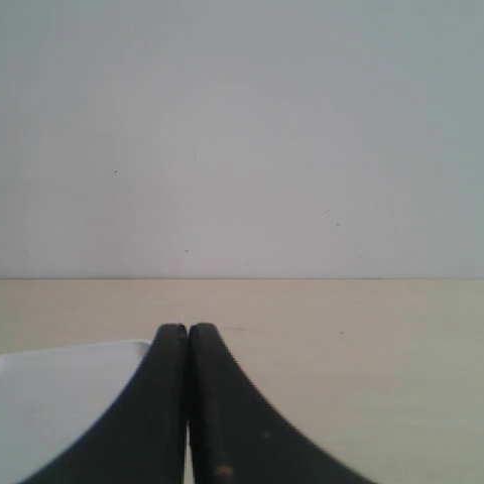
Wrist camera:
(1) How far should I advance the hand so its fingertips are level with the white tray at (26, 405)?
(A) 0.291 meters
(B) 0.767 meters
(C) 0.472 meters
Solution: A
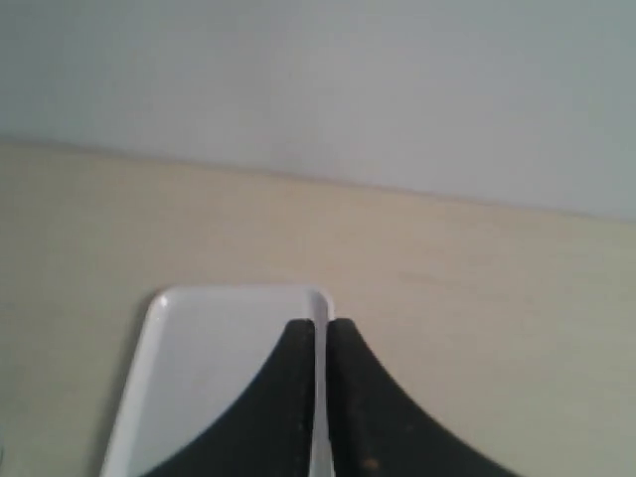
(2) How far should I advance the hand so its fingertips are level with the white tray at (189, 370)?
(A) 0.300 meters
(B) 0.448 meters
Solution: A
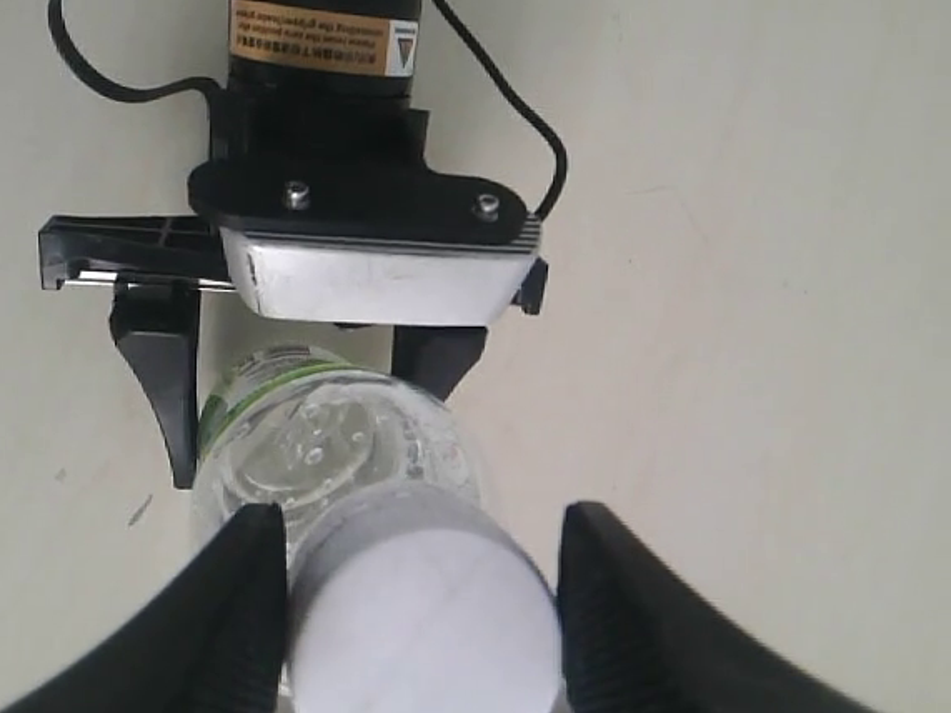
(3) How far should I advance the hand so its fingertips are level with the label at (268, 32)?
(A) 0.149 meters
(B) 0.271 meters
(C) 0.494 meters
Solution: A
